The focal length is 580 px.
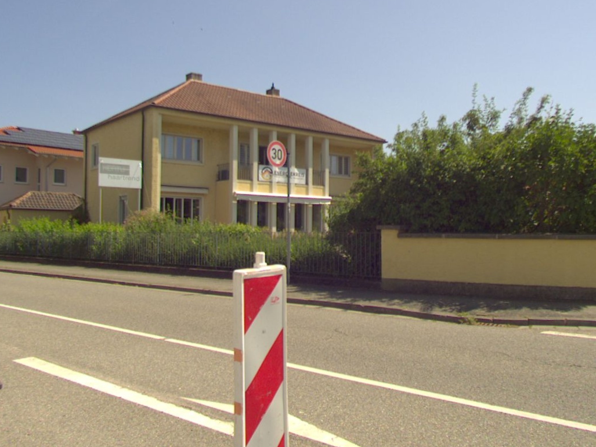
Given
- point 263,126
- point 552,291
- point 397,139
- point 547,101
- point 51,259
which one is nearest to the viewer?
point 552,291

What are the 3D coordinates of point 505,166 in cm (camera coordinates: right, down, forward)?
(375, -101, 1043)

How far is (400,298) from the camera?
35.9ft

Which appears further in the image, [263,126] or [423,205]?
[263,126]

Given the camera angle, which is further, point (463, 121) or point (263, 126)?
point (263, 126)

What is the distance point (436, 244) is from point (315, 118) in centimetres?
2492

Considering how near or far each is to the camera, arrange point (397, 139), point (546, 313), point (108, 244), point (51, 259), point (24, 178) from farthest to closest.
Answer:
point (24, 178)
point (51, 259)
point (108, 244)
point (397, 139)
point (546, 313)

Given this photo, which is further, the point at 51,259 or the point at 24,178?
the point at 24,178

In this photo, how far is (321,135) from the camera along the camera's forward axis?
32.4 metres

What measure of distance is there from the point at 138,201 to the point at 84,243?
626 centimetres

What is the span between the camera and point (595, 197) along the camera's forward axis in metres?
9.93

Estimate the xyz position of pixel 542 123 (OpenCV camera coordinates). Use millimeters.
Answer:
(4878, -1938, 11510)

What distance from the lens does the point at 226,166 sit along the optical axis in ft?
100

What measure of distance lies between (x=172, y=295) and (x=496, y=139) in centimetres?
743

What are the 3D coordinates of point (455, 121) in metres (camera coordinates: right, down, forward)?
(3.16, -1.99, 11.53)

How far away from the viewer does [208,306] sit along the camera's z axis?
10726mm

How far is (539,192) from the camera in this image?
12.4 metres

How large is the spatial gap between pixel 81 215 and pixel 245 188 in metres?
10.1

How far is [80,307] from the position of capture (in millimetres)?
10677

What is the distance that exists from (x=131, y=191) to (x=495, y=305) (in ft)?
70.2

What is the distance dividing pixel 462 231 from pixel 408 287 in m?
1.63

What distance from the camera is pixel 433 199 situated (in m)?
11.5

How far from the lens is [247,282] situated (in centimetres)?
1469
